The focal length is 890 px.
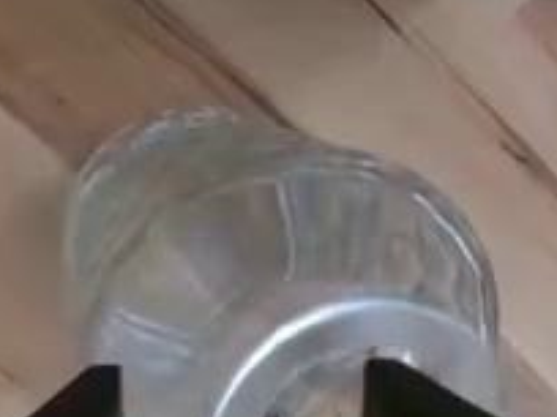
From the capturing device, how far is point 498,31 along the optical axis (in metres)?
0.227

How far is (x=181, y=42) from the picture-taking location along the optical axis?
0.652 feet

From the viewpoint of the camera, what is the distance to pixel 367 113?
0.725 feet

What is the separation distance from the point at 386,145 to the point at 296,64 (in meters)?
0.033

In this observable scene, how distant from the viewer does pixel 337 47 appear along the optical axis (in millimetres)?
213

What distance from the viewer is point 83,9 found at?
189 mm

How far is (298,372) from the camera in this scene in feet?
0.396

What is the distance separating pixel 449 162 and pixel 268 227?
10.1 centimetres

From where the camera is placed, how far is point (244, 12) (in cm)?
20.2

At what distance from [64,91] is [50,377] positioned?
0.071 m

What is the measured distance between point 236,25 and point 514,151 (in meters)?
0.084

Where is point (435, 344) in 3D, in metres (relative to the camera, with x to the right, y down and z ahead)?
(0.021, 0.019, 0.126)

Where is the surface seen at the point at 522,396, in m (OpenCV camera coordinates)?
(0.070, 0.055, 0.267)

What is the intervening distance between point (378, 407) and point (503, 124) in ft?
0.494

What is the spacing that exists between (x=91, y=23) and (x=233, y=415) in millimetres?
105

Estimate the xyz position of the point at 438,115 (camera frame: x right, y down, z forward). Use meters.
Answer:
(0.038, -0.023, 0.228)

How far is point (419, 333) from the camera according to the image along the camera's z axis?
12.5 centimetres

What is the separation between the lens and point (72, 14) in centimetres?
18.8
